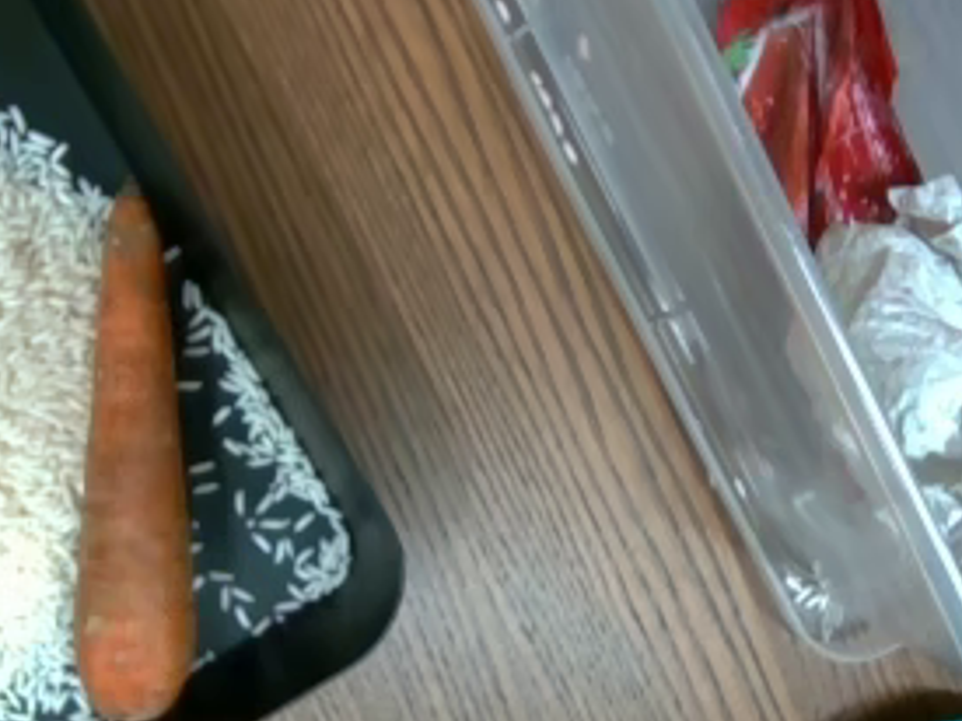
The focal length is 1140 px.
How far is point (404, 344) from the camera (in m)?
0.303
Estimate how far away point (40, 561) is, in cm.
27.9
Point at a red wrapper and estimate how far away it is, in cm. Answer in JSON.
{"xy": [799, 19], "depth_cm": 29.0}
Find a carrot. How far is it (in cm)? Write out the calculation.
Pixel: (138, 607)
Opposite edges: (134, 194), (134, 719)
Apparent size = 719 - 194 = 525 px
True size ~ 12.5 cm
Depth = focal length * true size / apparent size = 1140 * 12.5 / 525 = 27.1 cm
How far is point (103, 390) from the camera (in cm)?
27.0
